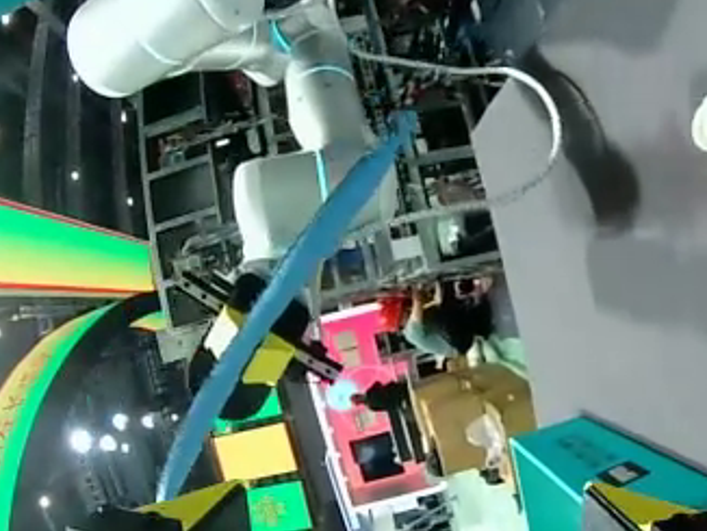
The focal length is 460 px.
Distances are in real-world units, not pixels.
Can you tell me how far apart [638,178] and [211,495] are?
515mm

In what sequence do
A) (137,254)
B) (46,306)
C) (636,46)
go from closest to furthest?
(636,46) → (46,306) → (137,254)

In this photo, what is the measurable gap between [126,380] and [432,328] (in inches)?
171.64

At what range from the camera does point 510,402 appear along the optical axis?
2751mm

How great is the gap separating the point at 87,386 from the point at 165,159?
371.3 cm

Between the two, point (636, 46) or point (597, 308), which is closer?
point (636, 46)

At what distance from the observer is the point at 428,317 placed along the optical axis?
3440mm

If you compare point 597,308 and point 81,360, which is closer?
point 597,308

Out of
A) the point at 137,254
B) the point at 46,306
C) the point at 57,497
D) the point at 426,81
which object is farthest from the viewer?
the point at 137,254

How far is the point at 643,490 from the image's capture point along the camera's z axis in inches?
15.49

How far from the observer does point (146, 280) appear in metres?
5.474

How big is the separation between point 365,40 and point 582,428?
8.365 ft

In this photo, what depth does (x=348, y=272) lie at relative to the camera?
2560 mm

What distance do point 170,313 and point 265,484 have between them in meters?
4.838

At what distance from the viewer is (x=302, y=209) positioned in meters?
0.465

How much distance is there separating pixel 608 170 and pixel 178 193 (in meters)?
2.446

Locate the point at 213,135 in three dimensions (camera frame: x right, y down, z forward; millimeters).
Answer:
(-818, -754, 2495)

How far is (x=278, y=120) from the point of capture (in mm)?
2503

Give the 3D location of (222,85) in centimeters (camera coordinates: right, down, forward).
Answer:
(-83.6, -111.2, 261.0)

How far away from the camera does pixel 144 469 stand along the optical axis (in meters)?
5.263

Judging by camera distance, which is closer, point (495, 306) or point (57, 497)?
point (495, 306)

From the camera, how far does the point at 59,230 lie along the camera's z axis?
4.308 metres

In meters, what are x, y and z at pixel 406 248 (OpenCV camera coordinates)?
(0.292, -0.097, 2.538)
